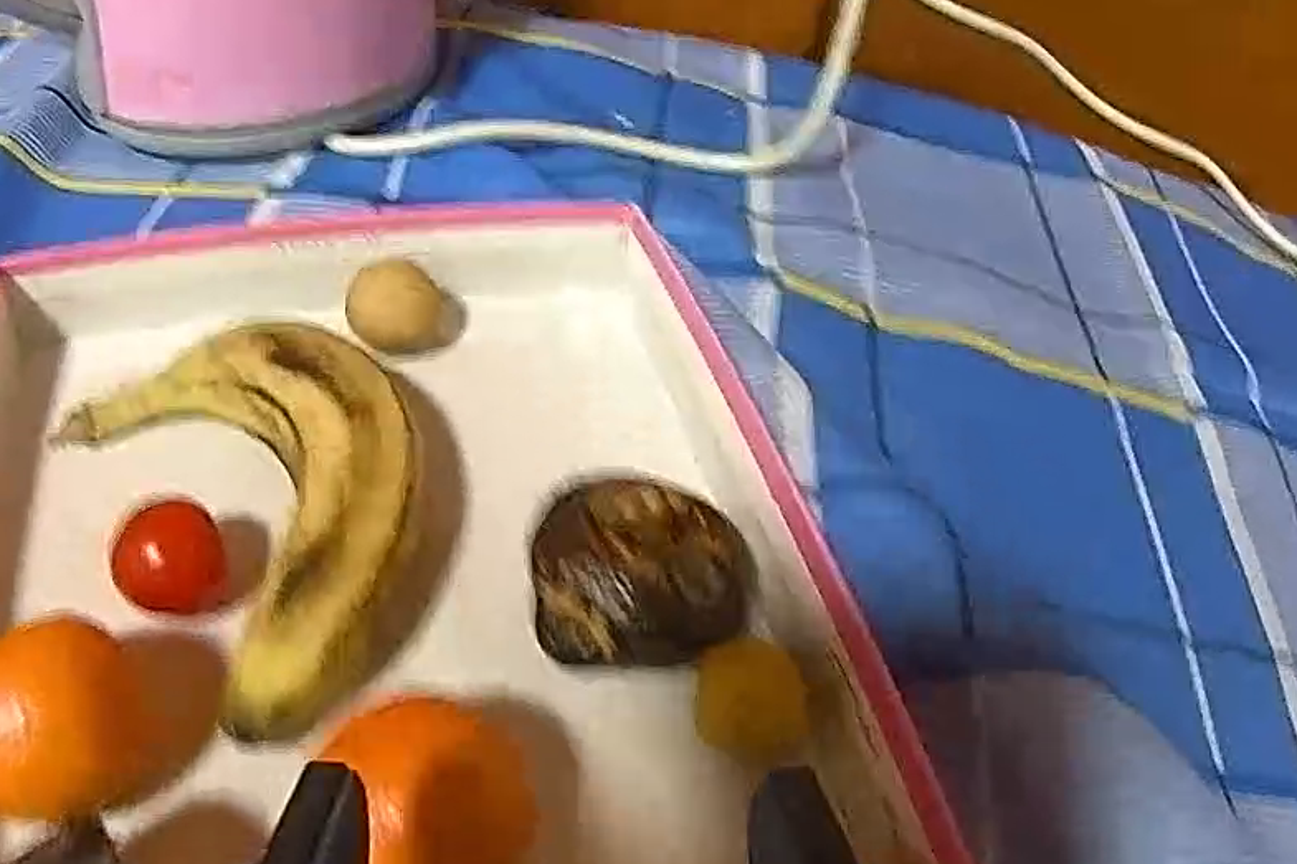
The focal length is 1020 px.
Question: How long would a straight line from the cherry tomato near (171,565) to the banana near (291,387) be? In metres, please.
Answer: 0.053 m

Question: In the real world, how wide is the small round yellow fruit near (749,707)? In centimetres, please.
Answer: 2.2 cm

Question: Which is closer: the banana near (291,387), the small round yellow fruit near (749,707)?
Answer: the small round yellow fruit

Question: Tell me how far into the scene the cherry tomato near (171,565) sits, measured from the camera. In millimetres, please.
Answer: 197 mm

